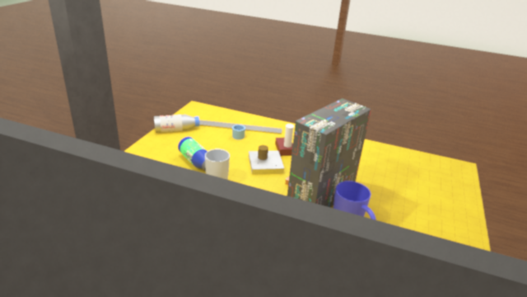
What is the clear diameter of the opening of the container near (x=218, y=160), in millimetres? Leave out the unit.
55
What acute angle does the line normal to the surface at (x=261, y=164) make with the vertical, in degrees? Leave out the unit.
2
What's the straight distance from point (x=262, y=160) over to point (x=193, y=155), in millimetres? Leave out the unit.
175
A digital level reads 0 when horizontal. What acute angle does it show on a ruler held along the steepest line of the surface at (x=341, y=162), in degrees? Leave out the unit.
90
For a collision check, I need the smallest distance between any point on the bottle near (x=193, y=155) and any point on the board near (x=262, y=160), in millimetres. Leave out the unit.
92
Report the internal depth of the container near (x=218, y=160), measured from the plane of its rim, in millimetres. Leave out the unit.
71
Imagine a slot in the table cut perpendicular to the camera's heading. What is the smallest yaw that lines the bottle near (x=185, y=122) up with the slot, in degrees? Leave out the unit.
16
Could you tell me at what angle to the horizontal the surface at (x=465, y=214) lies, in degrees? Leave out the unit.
0
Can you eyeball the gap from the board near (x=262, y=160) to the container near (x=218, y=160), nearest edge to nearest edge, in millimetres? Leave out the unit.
66
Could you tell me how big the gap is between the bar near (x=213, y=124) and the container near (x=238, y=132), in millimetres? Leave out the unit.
23
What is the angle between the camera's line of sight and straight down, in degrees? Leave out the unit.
59
